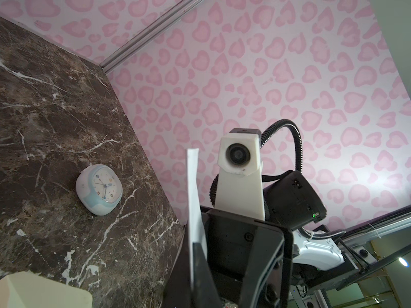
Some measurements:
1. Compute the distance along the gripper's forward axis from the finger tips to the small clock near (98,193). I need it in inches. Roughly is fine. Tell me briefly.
About 9 in along the axis.
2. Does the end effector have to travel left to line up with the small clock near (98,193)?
Yes.
